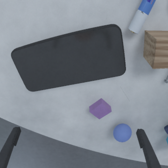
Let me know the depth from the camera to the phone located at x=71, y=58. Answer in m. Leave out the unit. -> 0.19
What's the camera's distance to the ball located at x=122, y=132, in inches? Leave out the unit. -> 10
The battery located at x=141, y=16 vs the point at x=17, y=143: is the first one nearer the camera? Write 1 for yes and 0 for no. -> 1
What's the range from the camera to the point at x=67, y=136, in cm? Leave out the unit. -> 29
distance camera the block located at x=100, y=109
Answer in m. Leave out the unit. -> 0.23
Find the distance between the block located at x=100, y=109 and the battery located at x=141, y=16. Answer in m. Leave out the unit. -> 0.15
